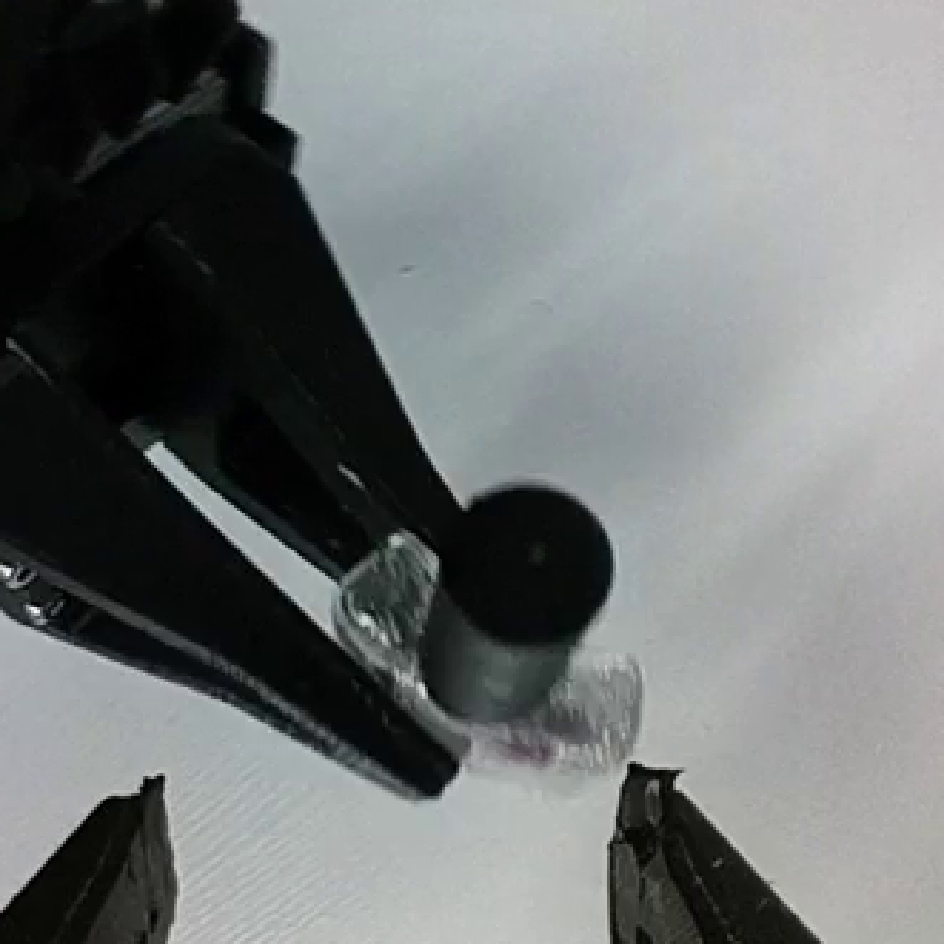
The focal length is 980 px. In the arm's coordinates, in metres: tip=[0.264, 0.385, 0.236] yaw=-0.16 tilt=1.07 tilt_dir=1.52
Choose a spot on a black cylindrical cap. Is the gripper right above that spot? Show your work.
Black cylindrical cap: at (526, 560)
Where the gripper would land: (552, 890)
Offset right in the picture ≈ 0.014 m (as if seen from straight overhead; perspective puts the point's pixel left of the landing spot)
Offset up in the picture ≈ 0.022 m
Picture right, in the arm's axes = (cos(yaw), sin(yaw)) = (cos(-0.16), sin(-0.16)) = (0.987, -0.159)
Picture up, in the arm's axes = (-sin(yaw), cos(yaw)) = (0.159, 0.987)
Move = offset right * picture right + offset up * picture up = 0.014 * (0.987, -0.159) + 0.022 * (0.159, 0.987) = (0.017, 0.019) m
Target = tip + move = (0.264, 0.385) + (0.017, 0.019) = (0.281, 0.404) m
Length of the move = sqrt(0.017^2 + 0.019^2) = 0.025 m
Lined up (within 0.02 m)? 0.025 >= 0.02, so no
